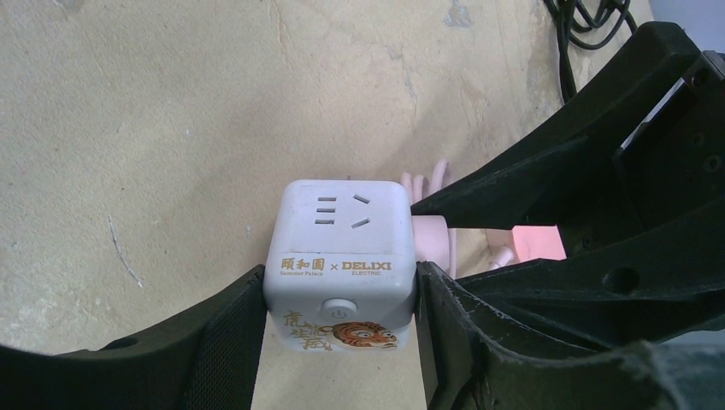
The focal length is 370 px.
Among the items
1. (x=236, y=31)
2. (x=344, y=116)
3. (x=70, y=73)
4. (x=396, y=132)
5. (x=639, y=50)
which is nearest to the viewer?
(x=639, y=50)

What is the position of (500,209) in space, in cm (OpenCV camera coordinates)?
(6.2, 0.1, 17.1)

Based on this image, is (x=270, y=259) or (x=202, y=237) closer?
(x=270, y=259)

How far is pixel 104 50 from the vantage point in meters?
0.16

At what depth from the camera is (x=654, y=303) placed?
12.2 cm

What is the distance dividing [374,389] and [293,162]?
0.16 m

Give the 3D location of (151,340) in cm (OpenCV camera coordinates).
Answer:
(-4.3, 2.7, 7.3)

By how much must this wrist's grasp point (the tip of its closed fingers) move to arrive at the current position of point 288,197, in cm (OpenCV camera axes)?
(-2.6, -2.9, 0.6)

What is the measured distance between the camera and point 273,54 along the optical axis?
0.21 meters

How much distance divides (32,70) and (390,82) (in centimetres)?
18.7

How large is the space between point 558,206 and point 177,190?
183 mm

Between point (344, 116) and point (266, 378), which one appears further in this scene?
point (344, 116)

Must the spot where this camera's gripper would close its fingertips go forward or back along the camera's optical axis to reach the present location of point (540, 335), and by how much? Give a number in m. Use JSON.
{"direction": "back", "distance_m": 0.068}

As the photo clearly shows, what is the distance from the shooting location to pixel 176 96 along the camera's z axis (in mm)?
180

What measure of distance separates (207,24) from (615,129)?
19.4 centimetres

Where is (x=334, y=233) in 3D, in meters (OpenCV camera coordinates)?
(-0.013, 0.010, 0.140)

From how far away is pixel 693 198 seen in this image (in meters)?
0.12

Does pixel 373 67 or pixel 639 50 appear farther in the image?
pixel 373 67

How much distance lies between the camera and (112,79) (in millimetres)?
166

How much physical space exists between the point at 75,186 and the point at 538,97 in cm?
35.9

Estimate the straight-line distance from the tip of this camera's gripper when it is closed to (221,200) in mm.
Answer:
86

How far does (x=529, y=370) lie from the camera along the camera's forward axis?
5.8 centimetres

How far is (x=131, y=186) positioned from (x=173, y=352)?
133 millimetres

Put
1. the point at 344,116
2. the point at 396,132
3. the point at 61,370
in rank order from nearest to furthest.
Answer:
the point at 61,370 → the point at 344,116 → the point at 396,132

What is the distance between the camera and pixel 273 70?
8.17 inches

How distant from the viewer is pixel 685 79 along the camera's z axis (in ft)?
0.39

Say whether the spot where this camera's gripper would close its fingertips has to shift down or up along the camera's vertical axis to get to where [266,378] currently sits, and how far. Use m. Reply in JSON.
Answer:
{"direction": "down", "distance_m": 0.071}
